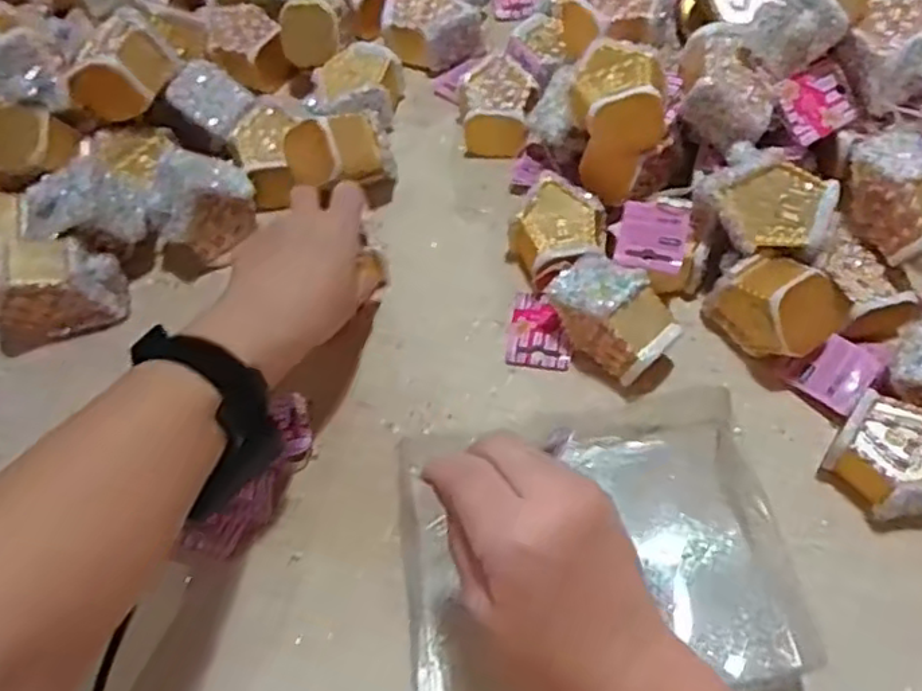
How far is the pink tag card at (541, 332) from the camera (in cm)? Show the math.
Opposite edges: (539, 295), (539, 369)
Actual size ≈ 5.3 cm
Apparent size = 369 − 295 = 74 px
Focal length ≈ 770 px
Distance from the camera = focal length × actual size / apparent size = 770 × 5.3 / 74 = 55.1 cm
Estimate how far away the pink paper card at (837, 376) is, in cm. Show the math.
Opposite edges: (876, 344), (820, 407)
Actual size ≈ 5.6 cm
Apparent size = √((876 − 820)² + (407 − 344)²) = 84 px
Distance from the camera = focal length × actual size / apparent size = 770 × 5.6 / 84 = 51.3 cm
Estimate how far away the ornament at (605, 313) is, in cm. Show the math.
Opposite edges: (575, 262), (647, 369)
Actual size ≈ 8.6 cm
Apparent size = √((647 − 575)² + (369 − 262)²) = 129 px
Distance from the camera = focal length × actual size / apparent size = 770 × 8.6 / 129 = 51.3 cm
